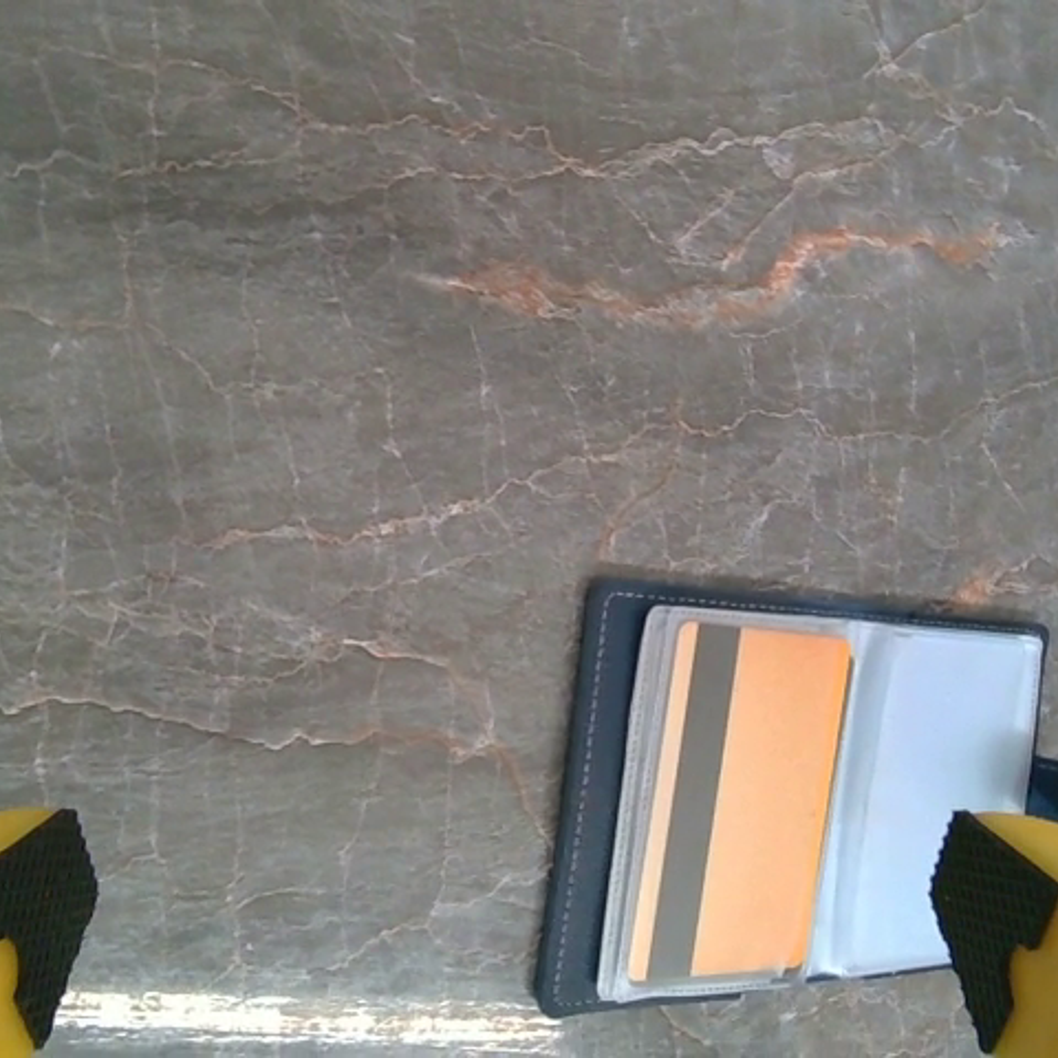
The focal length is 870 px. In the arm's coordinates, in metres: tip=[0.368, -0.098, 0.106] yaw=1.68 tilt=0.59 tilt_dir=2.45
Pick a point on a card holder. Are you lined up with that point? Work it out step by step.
Card holder: pixel (596, 920)
Where the gripper would land: (316, 679)
Error right in the image: about 0.063 m
Error up in the image: about -0.063 m
Image right, in the arm's axes = (cos(yaw), sin(yaw)) = (cos(1.68), sin(1.68)) = (-0.109, 0.994)
Image up, in the arm's axes = (-sin(yaw), cos(yaw)) = (-0.994, -0.109)
Move = error right * image right + error up * image up = 0.063 * (-0.109, 0.994) + (-0.063) * (-0.994, -0.109) = (0.056, 0.069) m
New position = tip + move = (0.368, -0.098) + (0.056, 0.069) = (0.424, -0.029) m
Length of the move = sqrt(0.056^2 + 0.069^2) = 0.089 m
Lined up (within 0.02 m)? 0.089 >= 0.02, so no
